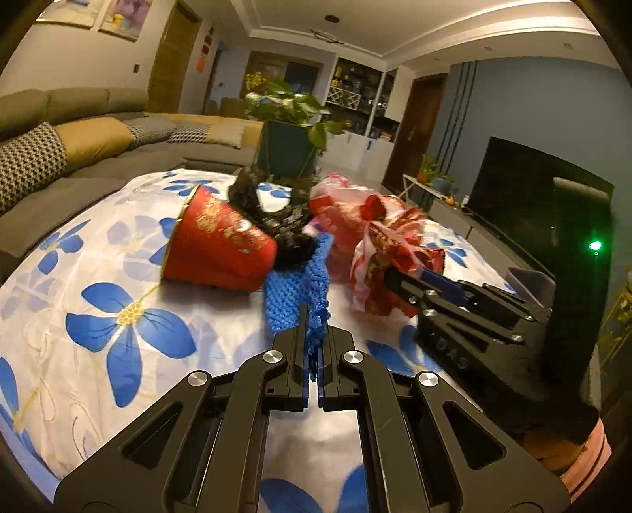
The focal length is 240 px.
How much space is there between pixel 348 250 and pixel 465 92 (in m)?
3.492

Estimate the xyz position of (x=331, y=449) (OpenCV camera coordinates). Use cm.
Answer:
(1.1, 11.8, 10.8)

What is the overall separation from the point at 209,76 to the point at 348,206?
186.60 inches

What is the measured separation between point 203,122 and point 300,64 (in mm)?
3429

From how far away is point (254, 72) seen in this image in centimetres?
389.3

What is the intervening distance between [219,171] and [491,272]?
1.547 metres

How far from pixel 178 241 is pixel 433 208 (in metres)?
2.604

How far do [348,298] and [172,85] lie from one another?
11.552ft

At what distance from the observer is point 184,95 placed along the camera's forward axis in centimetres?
264.0

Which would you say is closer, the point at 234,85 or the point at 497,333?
the point at 497,333

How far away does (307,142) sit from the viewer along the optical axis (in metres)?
0.597

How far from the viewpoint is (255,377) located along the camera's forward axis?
69mm

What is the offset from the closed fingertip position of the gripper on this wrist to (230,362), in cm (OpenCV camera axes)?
(-5.6, 4.1, 1.4)

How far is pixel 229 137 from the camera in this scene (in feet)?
5.827

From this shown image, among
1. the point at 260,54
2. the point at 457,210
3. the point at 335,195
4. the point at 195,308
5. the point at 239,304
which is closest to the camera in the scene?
the point at 195,308

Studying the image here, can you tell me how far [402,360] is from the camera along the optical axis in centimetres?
18.7

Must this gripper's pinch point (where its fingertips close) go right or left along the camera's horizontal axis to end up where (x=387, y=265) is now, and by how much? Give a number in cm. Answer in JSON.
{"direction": "right", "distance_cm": 5.7}

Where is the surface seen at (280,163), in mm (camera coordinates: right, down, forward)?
(-89, -244, 628)

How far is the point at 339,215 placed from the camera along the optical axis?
0.803 feet

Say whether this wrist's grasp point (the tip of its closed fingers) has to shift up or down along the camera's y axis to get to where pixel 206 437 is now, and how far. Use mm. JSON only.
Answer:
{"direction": "down", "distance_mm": 22}

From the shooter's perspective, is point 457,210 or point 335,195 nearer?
point 335,195

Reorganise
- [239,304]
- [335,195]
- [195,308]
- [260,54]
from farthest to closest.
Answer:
[260,54] → [335,195] → [239,304] → [195,308]

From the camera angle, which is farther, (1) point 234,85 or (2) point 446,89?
(1) point 234,85

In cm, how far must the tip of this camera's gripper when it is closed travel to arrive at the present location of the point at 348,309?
10.5

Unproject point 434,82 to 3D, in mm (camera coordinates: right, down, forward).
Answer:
(2029, -2832, 2888)

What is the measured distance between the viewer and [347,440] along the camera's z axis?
0.375 feet

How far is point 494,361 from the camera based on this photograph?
0.068 m
